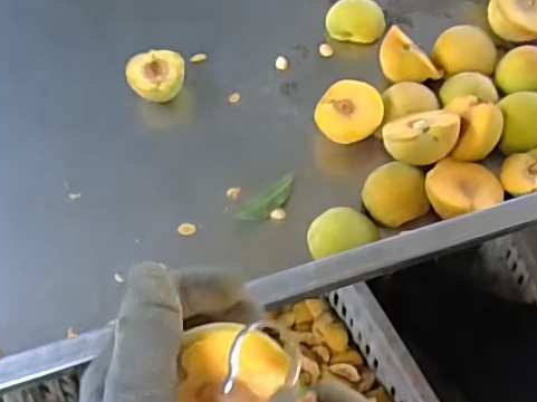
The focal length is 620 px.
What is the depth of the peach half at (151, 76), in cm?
60.3
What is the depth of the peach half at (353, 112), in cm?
56.6
